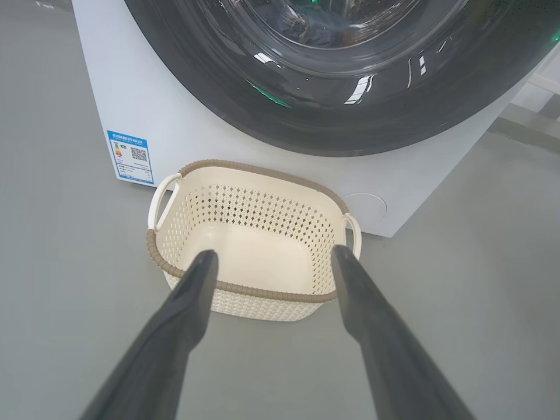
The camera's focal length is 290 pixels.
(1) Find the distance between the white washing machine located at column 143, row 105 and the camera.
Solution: ~0.414 meters
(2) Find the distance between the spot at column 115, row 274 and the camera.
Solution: ~0.436 meters
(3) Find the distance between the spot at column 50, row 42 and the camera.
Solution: ~0.751 meters
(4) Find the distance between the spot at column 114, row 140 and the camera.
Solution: ~0.465 meters
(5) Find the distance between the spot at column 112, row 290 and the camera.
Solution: ~0.421 meters
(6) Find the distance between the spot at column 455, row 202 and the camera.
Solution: ~0.754 meters
